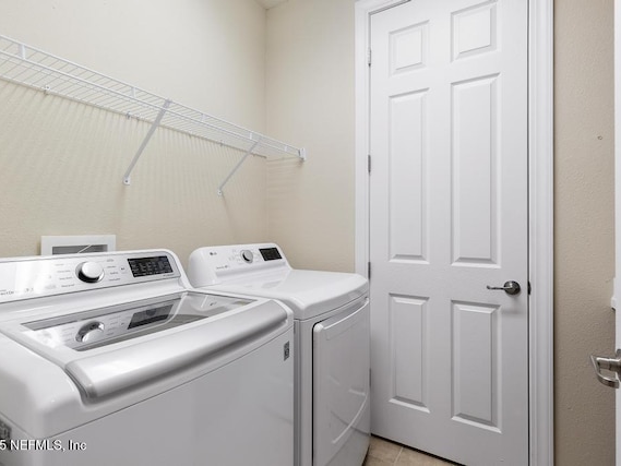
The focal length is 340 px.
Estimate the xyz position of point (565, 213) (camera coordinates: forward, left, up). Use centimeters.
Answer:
(153, -116, 9)

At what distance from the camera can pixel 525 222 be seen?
1601 mm

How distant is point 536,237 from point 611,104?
629 mm

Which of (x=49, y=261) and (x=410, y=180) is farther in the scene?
(x=410, y=180)

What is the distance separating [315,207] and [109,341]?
1.52 meters

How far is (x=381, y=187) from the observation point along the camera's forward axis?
6.45ft

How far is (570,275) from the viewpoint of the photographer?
60.1 inches

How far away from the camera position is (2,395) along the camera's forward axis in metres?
0.61

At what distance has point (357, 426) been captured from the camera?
5.24 ft

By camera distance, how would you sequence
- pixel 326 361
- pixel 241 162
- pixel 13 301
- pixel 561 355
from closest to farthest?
1. pixel 13 301
2. pixel 326 361
3. pixel 561 355
4. pixel 241 162

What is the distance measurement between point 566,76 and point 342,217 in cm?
127

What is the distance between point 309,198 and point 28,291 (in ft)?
4.92

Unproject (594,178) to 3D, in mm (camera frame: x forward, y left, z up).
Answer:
(1471, -1238, 238)

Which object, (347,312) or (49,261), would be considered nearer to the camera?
(49,261)

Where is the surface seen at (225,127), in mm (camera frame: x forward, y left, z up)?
(1958, 490, 610)

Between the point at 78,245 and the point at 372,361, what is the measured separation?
161cm

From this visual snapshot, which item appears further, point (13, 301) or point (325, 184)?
point (325, 184)

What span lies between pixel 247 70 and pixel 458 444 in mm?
2498

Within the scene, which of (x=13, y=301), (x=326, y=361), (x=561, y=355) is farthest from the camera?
(x=561, y=355)

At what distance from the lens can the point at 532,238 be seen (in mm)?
1585

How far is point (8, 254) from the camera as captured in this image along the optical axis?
3.84 ft

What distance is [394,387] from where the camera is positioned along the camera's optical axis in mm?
1934

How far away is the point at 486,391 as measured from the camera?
1.69m
